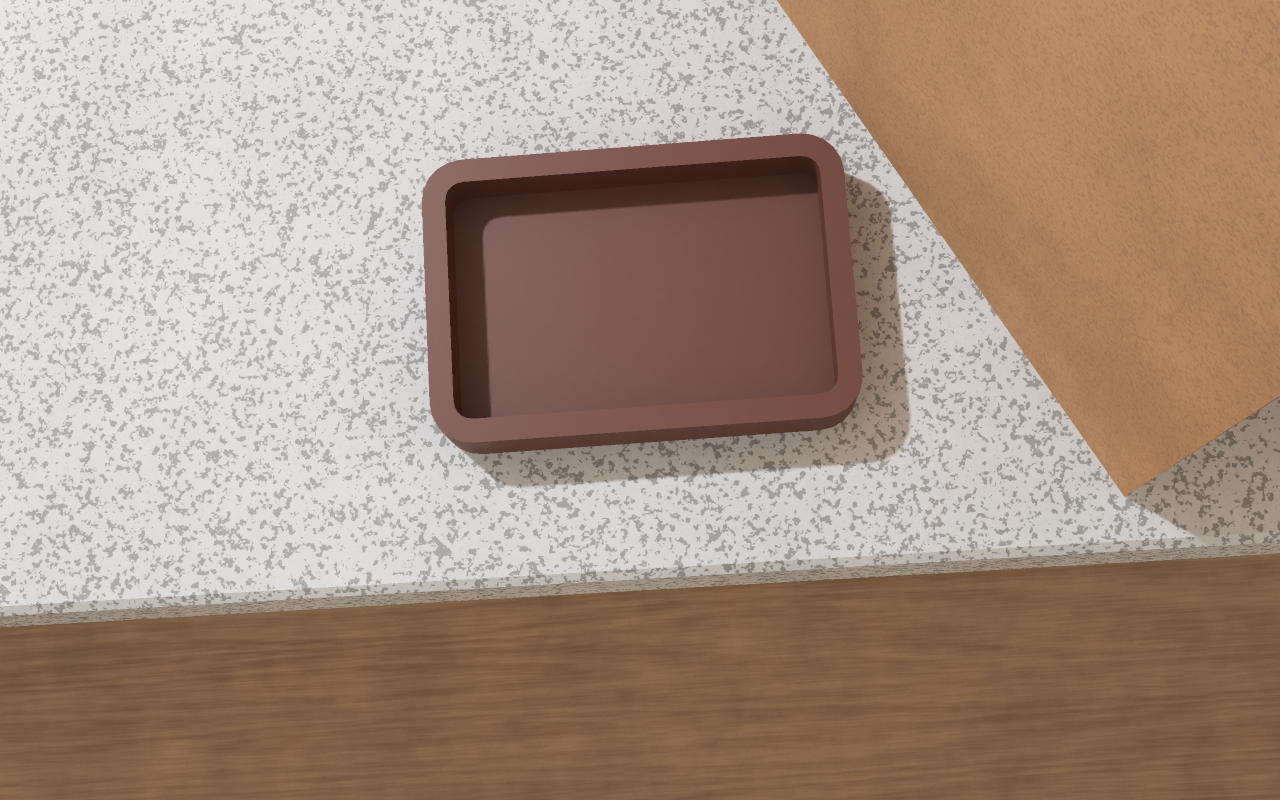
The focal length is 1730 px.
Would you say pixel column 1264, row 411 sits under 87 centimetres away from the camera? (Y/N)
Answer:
Y
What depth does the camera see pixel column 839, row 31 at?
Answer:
37.3 centimetres
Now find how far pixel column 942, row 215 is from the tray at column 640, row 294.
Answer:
6.9 centimetres
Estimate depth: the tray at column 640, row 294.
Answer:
38.9 centimetres
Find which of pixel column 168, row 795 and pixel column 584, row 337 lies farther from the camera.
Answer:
Pixel column 168, row 795
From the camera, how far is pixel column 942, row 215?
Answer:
38.1 centimetres
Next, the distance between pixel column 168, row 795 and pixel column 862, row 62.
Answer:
89.7 centimetres
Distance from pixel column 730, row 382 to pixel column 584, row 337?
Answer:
3.4 centimetres
